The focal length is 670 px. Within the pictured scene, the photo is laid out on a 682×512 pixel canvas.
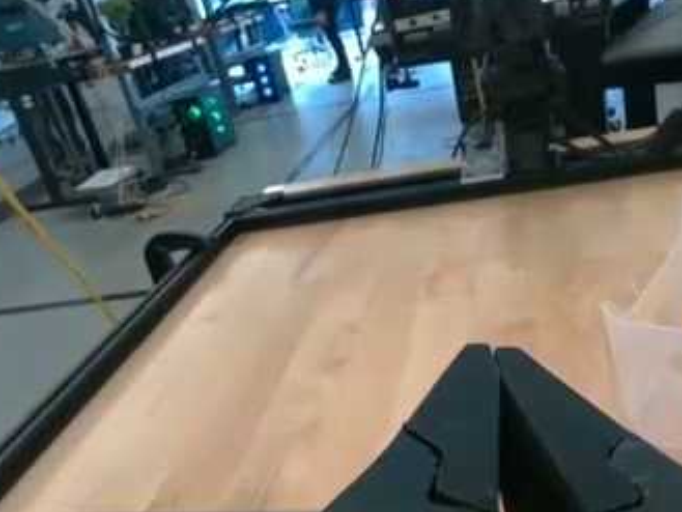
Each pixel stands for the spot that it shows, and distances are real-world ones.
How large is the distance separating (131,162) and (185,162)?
0.423 meters

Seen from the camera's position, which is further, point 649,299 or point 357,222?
point 357,222

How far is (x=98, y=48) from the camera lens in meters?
4.390

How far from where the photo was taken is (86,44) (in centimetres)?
430.3

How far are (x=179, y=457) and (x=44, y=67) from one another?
4178 mm

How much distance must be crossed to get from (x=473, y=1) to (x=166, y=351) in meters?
0.383

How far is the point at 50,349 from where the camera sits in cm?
282.1

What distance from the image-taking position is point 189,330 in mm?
626

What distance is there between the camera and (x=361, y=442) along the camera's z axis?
416 mm

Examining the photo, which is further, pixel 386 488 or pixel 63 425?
pixel 63 425

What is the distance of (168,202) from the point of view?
4.410 metres

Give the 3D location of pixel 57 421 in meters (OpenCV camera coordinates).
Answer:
(-0.206, 0.122, 0.525)

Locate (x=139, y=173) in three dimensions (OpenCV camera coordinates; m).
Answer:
(-1.334, -0.560, 4.785)

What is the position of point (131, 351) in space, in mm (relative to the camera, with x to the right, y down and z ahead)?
(-179, 83, 615)

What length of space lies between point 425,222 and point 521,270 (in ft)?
0.587

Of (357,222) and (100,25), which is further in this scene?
(100,25)

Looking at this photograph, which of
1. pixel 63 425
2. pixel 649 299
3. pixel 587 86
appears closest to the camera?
pixel 649 299

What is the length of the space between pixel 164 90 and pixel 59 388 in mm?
4897

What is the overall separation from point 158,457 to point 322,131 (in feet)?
14.818

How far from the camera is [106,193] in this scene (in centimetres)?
456.8

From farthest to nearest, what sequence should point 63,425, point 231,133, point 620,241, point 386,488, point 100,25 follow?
point 231,133
point 100,25
point 620,241
point 63,425
point 386,488

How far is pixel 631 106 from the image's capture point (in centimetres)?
105.2

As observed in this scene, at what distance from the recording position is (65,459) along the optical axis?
485mm
